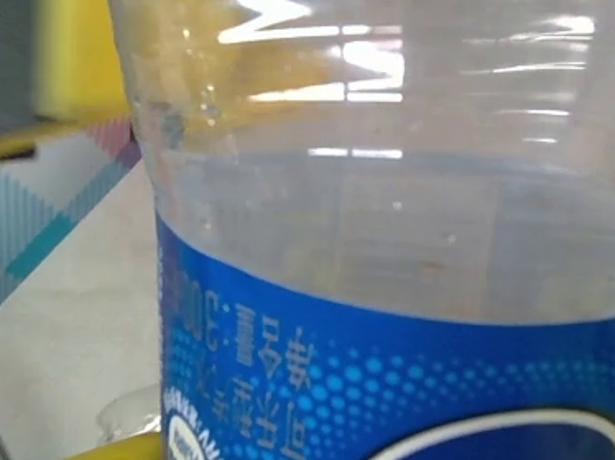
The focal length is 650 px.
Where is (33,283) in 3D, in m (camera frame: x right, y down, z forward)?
(-0.282, 0.055, 0.693)

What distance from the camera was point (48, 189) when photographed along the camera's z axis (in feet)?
2.40

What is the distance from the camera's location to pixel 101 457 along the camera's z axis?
3.34 inches

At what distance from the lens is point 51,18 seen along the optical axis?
113 millimetres

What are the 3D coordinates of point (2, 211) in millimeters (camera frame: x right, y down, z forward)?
(-322, -20, 711)

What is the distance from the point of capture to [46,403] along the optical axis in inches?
23.66

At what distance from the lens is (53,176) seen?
729 millimetres

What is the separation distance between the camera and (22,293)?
27.20 inches

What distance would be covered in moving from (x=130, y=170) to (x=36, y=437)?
1.064 feet

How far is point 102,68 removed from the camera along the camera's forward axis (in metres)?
0.12

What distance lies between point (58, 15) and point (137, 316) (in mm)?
520

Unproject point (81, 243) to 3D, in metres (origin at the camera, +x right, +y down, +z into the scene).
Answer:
(-0.233, 0.014, 0.691)

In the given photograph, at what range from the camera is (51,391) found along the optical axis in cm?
60.5

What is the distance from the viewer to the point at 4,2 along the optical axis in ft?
0.37
